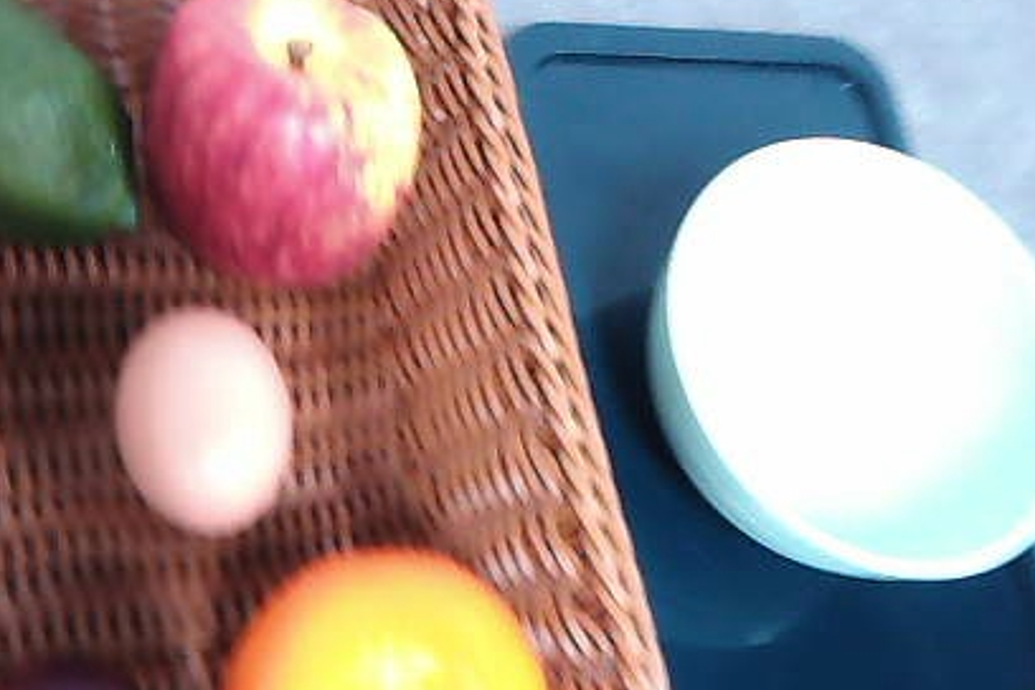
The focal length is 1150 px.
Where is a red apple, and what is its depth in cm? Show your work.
Pixel: (285, 110)
Edge pixels: (149, 115), (418, 150)
Size in pixels = √((418 − 149)² + (150 − 115)²) = 271 px
Actual size ≈ 6.7 cm
Distance from the camera = focal length × actual size / size in pixels = 1150 × 6.7 / 271 = 28.4 cm
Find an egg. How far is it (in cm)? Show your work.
Pixel: (206, 407)
Edge pixels: (202, 308), (202, 533)
Size in pixels = 533 − 308 = 225 px
Actual size ≈ 5.8 cm
Distance from the camera = focal length × actual size / size in pixels = 1150 × 5.8 / 225 = 29.6 cm
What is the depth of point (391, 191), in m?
0.30
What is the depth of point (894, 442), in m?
0.39
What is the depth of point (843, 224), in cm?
38.3
